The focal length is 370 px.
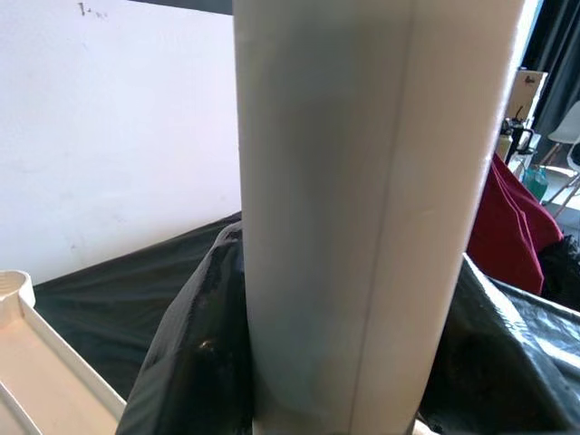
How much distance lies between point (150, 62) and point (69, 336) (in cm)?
38.0

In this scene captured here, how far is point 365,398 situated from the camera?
2.27 inches

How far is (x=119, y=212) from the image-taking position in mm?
551

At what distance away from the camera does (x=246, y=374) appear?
6.2 centimetres

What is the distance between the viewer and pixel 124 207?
0.557 m

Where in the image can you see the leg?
(362,209)

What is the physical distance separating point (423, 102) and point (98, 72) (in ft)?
1.765

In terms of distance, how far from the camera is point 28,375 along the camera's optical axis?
33.8cm

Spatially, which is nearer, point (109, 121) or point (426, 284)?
point (426, 284)

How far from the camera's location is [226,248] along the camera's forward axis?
0.071 meters

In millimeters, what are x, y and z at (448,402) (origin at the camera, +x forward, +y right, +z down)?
(61, 25, 31)

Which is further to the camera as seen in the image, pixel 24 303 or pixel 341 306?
pixel 24 303

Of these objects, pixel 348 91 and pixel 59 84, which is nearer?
pixel 348 91

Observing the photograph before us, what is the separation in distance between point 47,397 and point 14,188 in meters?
0.251

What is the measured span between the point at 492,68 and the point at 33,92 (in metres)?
0.519

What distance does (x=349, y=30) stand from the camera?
4.7 cm

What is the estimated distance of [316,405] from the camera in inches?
2.30

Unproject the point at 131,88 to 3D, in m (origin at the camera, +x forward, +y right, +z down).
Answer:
(0.519, -0.231, -0.183)
